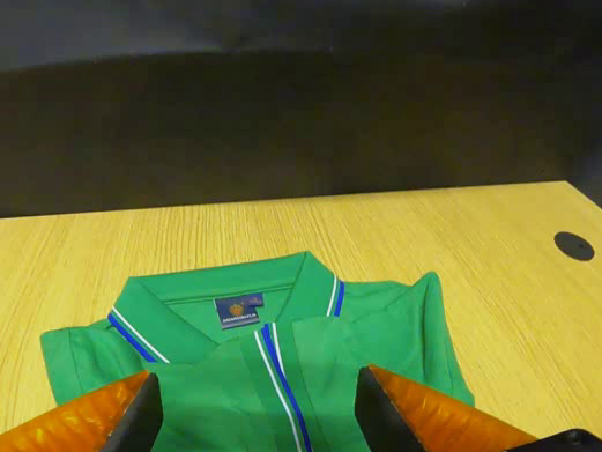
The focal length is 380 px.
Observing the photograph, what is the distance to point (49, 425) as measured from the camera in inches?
2.91

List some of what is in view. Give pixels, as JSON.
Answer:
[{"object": "black cloth back wall", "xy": [231, 94]}]

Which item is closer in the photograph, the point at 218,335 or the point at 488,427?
the point at 488,427

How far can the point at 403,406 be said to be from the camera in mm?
108

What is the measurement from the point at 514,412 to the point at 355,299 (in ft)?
0.514

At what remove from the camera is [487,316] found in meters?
0.276

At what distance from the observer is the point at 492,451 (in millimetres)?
71

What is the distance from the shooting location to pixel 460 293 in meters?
0.297

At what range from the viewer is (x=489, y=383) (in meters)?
0.213

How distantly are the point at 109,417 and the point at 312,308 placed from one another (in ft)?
0.616

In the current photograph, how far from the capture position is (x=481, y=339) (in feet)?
0.829

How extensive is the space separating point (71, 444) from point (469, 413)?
11.9 centimetres

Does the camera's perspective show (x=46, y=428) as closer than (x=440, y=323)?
Yes

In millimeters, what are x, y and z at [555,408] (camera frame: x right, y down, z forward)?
(190, 150, 191)

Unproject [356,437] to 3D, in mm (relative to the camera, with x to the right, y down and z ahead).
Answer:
(35, 140, 182)

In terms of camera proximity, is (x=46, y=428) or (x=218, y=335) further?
(x=218, y=335)

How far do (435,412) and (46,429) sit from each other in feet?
0.390

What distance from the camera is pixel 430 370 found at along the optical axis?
0.223 metres
